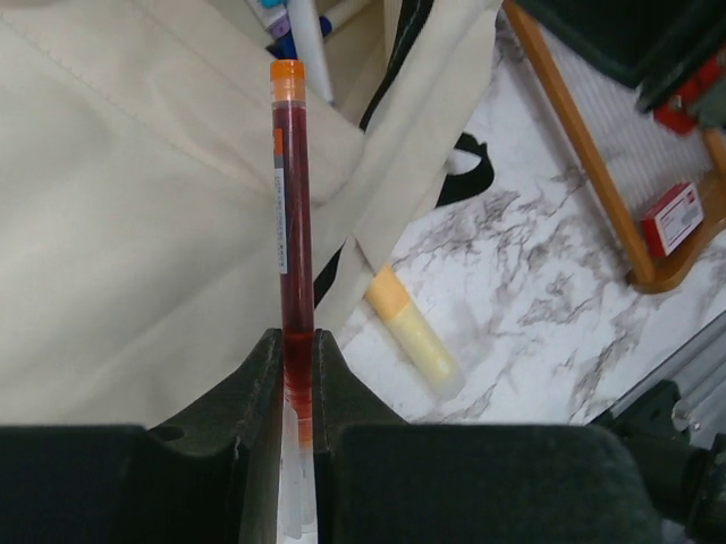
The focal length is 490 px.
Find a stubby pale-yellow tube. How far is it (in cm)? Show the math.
Location: (414, 329)
Opposite edges: (398, 345), (429, 324)
Apparent span = √((429 - 398)² + (345 - 324)²) = 37 px
Actual span ≈ 2.4 cm
Depth = focal length · actual span / apparent span = 490 · 2.4 / 37 = 31.8 cm
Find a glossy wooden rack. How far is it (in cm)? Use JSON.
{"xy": [581, 142], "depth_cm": 38.5}
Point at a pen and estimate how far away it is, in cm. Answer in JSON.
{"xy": [294, 204], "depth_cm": 13.5}
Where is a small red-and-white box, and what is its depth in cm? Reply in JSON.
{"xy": [672, 219], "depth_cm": 42.2}
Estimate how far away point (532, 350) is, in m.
0.39
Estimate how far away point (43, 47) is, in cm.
18.5
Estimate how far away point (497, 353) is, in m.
0.37
